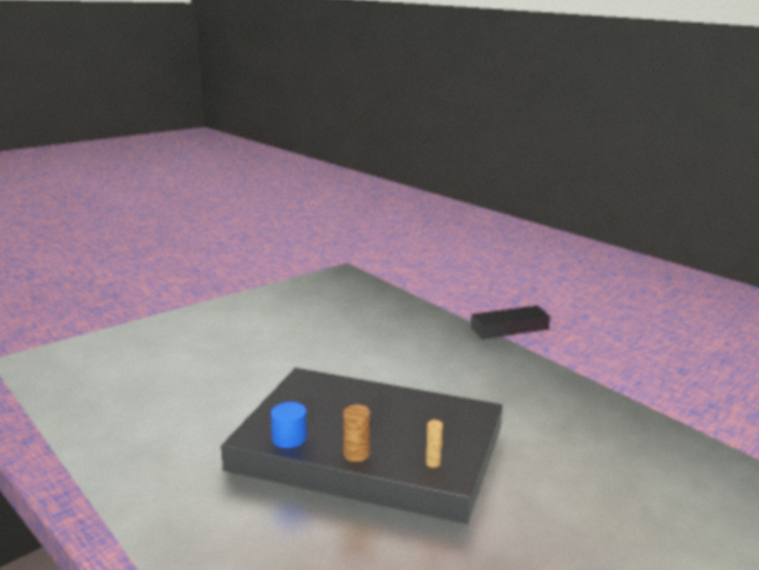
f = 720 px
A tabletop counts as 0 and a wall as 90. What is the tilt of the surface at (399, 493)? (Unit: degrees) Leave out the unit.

90

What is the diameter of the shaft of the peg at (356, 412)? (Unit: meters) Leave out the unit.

0.018

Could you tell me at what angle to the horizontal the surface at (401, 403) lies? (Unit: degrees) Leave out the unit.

0

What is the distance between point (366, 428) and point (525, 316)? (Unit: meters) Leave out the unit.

0.293

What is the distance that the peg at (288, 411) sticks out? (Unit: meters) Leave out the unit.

0.022

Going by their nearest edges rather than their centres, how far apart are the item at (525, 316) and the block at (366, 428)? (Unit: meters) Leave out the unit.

0.146

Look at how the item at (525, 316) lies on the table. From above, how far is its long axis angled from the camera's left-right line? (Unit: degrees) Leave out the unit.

16

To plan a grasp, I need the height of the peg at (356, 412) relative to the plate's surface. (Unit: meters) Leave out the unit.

0.034

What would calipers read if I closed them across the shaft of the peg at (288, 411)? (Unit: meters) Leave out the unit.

0.024

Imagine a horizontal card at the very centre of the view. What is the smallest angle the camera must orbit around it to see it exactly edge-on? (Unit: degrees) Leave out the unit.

23

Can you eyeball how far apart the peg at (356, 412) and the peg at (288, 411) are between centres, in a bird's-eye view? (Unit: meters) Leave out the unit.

0.053

